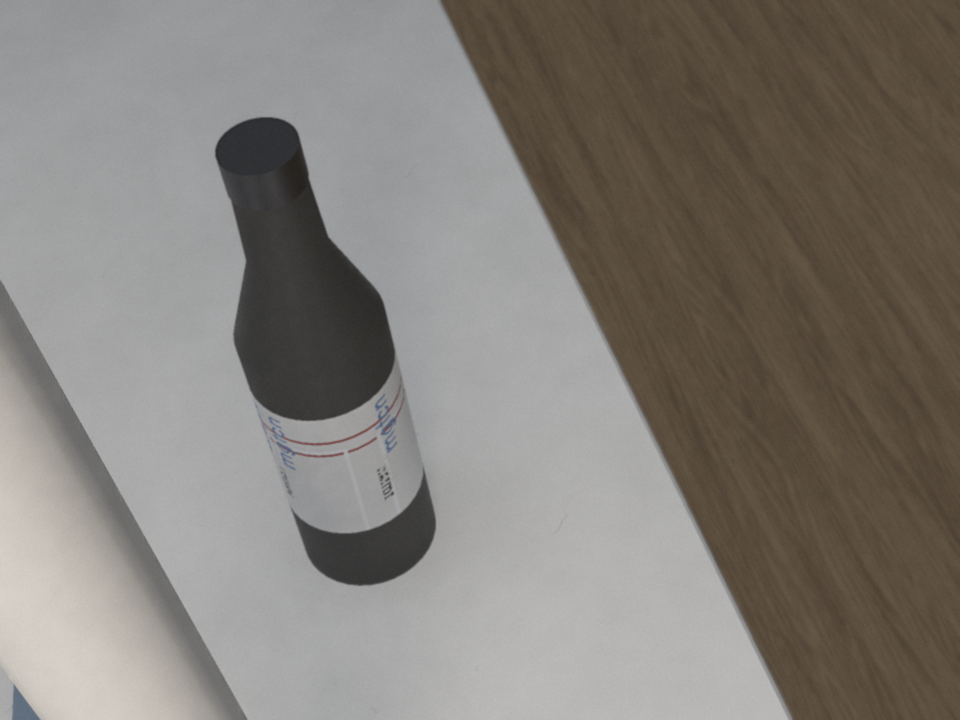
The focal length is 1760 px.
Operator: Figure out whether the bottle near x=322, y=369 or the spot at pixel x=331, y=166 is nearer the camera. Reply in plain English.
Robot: The bottle near x=322, y=369, I think.
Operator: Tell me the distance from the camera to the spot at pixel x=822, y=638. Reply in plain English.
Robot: It's about 1.75m away.
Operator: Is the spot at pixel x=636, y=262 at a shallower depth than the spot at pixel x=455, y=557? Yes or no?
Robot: No
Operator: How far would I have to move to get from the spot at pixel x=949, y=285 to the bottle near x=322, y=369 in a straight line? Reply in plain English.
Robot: About 1.50m apart.
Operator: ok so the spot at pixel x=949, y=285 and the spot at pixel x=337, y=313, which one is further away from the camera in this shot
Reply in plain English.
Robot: the spot at pixel x=949, y=285
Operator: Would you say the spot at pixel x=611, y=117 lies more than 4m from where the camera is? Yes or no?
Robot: No
